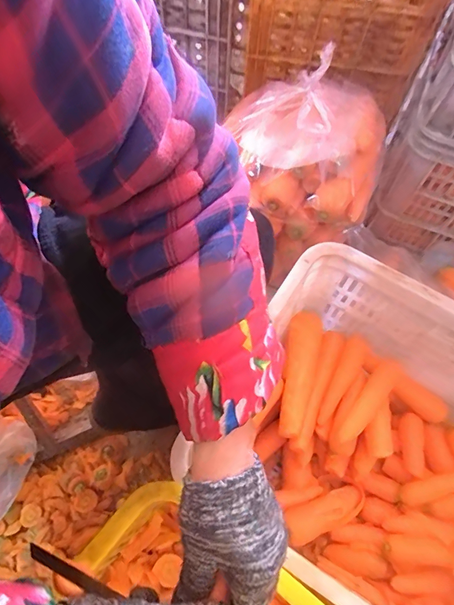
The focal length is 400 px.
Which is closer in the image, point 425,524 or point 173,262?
point 173,262

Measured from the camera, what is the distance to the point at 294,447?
578 mm

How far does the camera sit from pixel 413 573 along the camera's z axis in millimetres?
533

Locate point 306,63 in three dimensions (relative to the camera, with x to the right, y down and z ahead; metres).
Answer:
(0.122, -0.362, 0.674)

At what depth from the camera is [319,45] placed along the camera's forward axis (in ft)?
2.119

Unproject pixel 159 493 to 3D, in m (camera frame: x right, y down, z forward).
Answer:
(-0.067, 0.190, 0.378)

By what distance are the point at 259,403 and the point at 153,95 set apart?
0.641ft

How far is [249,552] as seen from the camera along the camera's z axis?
24.9 centimetres

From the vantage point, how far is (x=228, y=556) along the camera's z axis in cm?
25.1

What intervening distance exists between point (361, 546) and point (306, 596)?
28.0cm

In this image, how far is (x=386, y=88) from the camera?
71.3cm

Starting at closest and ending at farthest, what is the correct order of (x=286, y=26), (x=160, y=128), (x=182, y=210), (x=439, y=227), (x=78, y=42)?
(x=78, y=42) < (x=160, y=128) < (x=182, y=210) < (x=286, y=26) < (x=439, y=227)

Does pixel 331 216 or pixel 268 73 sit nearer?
pixel 331 216

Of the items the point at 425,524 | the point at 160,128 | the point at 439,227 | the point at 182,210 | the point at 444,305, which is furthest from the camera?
the point at 439,227

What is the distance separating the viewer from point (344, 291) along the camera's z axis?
22.84 inches

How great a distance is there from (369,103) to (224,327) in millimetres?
492

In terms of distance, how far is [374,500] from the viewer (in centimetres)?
61.4

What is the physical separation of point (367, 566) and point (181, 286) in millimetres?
552

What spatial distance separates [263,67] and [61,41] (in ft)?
1.918

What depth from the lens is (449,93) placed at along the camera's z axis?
0.614 m

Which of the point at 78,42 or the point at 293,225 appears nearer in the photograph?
the point at 78,42

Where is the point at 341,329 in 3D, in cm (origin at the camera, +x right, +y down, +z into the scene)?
(18.5, 4.8, 65.8)

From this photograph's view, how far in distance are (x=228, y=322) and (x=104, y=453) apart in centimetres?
50.7
